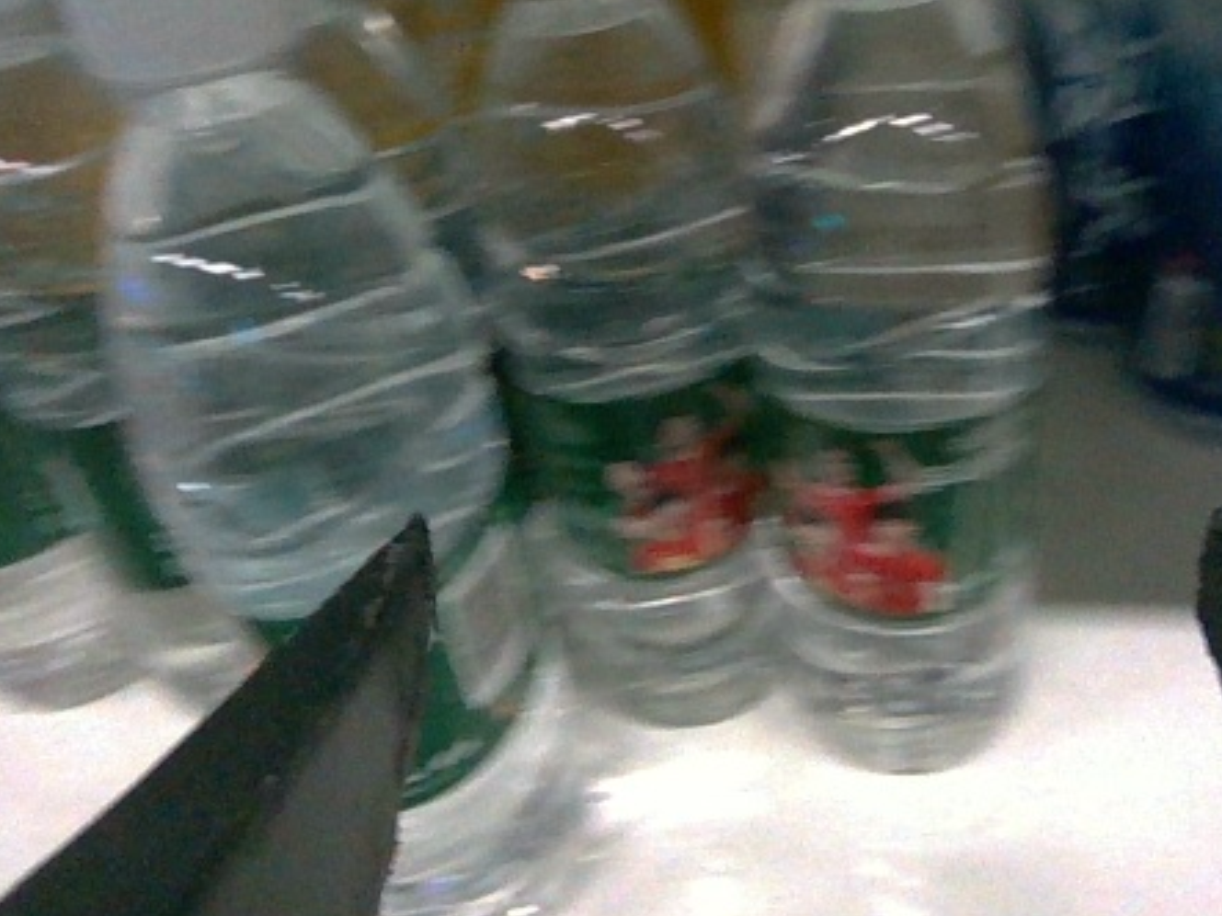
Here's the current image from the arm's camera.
For a two-finger grasp, how wide is the green white-logo label seen at (903, 520)? Reply in plain English.

To fit around the green white-logo label seen at (903, 520), the fingers should spread 2.2 inches.

How far is the green white-logo label seen at (903, 520) from where the picture was taken? Reply in plain English.

The depth of the green white-logo label seen at (903, 520) is 9.2 inches.

